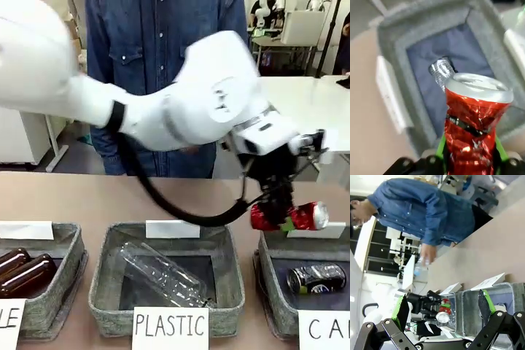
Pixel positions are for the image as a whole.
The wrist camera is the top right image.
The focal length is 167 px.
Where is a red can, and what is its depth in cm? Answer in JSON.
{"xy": [472, 139], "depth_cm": 11.8}
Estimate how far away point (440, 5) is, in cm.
31.1
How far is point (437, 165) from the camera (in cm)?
10.2
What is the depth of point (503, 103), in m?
0.108
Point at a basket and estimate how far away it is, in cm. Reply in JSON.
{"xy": [397, 39], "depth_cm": 34.6}
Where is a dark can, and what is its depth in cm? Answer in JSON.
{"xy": [440, 70], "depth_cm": 32.1}
